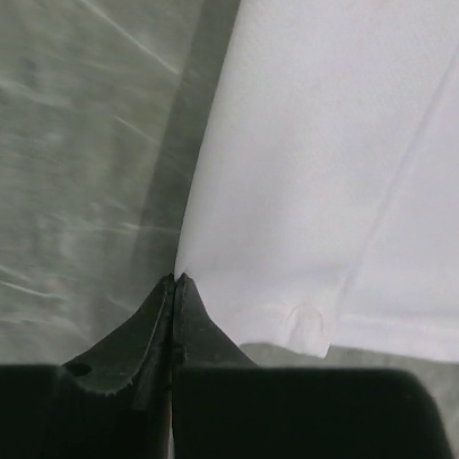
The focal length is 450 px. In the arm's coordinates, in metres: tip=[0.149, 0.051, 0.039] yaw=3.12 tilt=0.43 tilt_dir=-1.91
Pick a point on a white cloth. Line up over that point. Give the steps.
White cloth: pixel (365, 211)
Going straight down, the gripper lands at: (167, 241)
Error right in the image: about 0.079 m
Error up in the image: about 0.011 m
Image right, in the arm's axes = (cos(yaw), sin(yaw)) = (cos(3.12), sin(3.12)) = (-1.000, 0.022)
Image up, in the arm's axes = (-sin(yaw), cos(yaw)) = (-0.022, -1.000)
Move = error right * image right + error up * image up = 0.079 * (-1.000, 0.022) + 0.011 * (-0.022, -1.000) = (-0.079, -0.009) m
New position = tip + move = (0.149, 0.051) + (-0.079, -0.009) = (0.070, 0.042) m
Distance to move = sqrt((-0.079)^2 + (-0.009)^2) = 0.080 m
Already lined up (within 0.02 m)? 0.080 >= 0.02, so no
